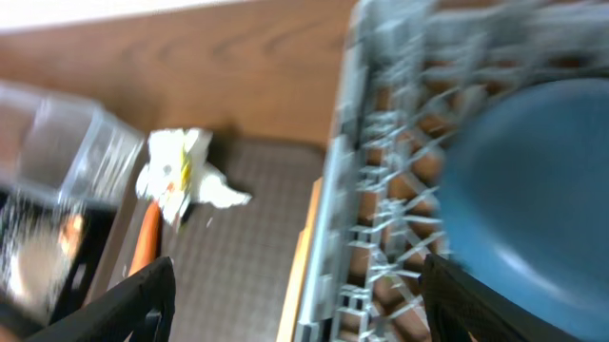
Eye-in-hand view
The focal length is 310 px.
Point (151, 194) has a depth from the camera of 42.5 centimeters.
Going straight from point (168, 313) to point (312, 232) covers 28.8 centimeters.
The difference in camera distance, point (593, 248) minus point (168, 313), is 11.8 centimeters.
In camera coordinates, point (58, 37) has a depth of 64.1 centimeters.
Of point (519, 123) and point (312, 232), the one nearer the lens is point (519, 123).
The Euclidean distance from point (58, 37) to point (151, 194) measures 48.5 centimeters.
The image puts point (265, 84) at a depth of 44.4 centimeters.
